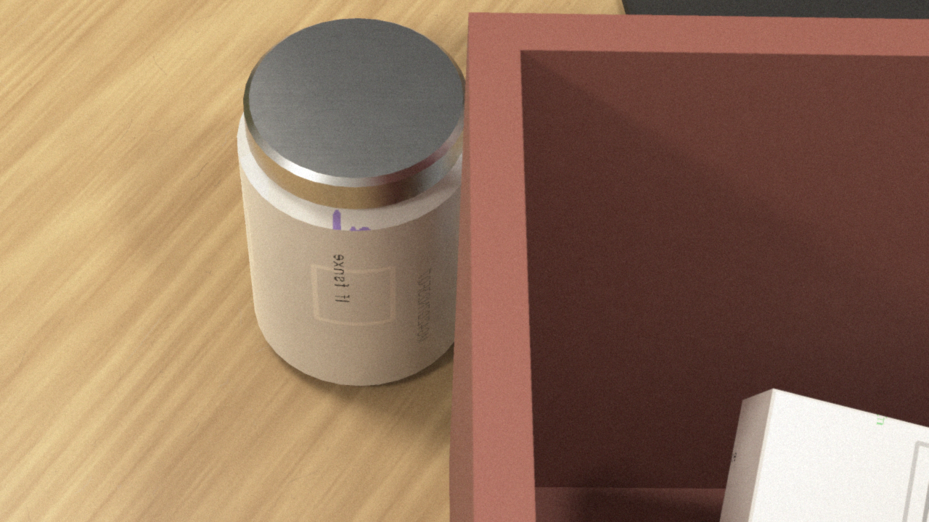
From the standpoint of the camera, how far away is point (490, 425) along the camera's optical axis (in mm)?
399

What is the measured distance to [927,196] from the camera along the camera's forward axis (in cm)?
51.3

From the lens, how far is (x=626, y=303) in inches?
21.76

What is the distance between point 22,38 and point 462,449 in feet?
1.195

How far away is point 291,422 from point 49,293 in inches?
4.18

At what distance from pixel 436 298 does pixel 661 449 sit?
0.299 feet

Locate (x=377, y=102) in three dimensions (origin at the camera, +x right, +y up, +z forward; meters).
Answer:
(-0.028, 0.050, 0.593)

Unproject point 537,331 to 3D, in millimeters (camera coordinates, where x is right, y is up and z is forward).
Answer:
(22, -21, 564)

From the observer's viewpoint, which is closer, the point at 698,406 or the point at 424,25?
the point at 698,406

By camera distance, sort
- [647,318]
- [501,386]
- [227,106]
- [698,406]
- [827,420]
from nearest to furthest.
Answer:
[501,386], [827,420], [647,318], [698,406], [227,106]

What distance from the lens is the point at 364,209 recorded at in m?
0.586

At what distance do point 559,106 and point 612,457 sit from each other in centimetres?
17.8

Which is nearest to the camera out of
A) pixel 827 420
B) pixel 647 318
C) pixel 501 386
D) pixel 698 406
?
pixel 501 386

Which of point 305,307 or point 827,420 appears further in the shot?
point 305,307

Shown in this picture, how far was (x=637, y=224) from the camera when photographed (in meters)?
0.522

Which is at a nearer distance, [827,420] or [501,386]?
[501,386]

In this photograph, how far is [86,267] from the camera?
0.693 m

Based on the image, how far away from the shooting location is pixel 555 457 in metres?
0.623

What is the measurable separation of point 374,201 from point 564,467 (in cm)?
11.8

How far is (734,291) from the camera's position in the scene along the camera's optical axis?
548mm

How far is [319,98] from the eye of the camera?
593 mm

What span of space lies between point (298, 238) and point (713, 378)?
0.139 m

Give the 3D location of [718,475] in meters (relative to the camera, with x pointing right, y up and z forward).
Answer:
(0.086, -0.073, 0.634)
